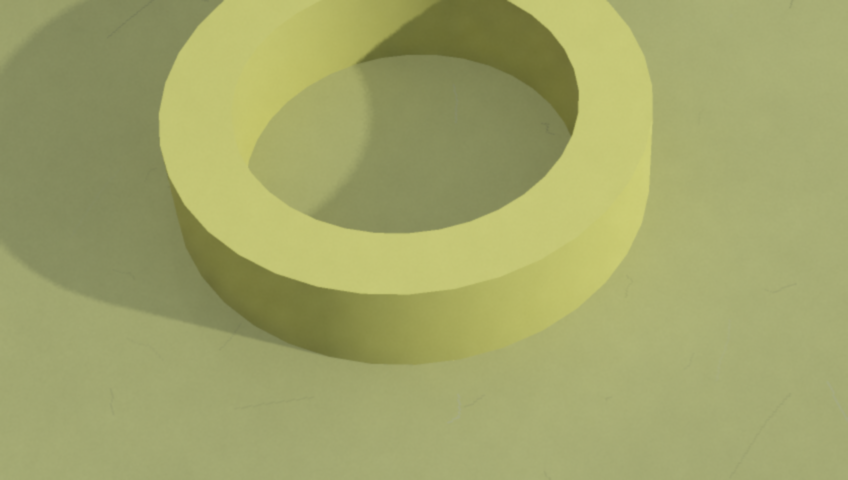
**Question:** What is the depth value of the spot at pixel x=234, y=121?
**Answer:** 42.7 cm

**Question:** How far is the spot at pixel x=283, y=319 from where the picture was taken?
**Answer:** 40.5 cm

**Question:** Could you work out the distance between the spot at pixel x=341, y=192 and the spot at pixel x=283, y=319?
**Answer:** 4.4 cm

**Question:** Estimate the distance from the camera to the spot at pixel x=615, y=134.
**Answer:** 41.2 cm

